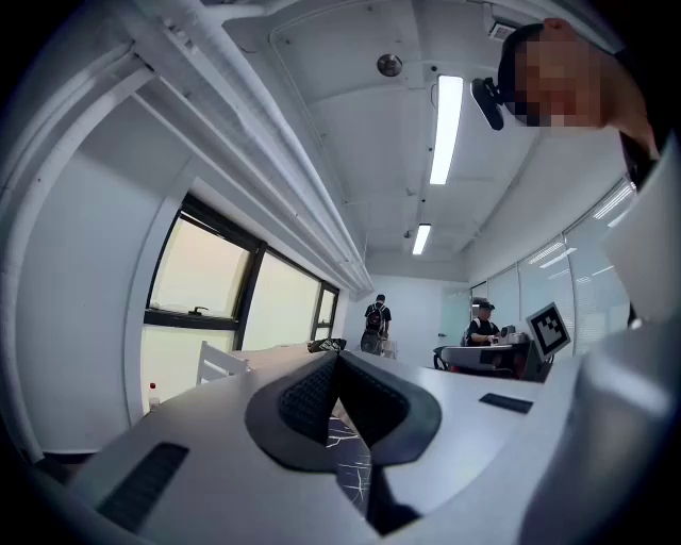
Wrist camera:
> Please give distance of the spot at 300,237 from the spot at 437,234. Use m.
3.37
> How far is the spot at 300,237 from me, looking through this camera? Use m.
1.83
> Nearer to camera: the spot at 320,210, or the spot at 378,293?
spot at 320,210
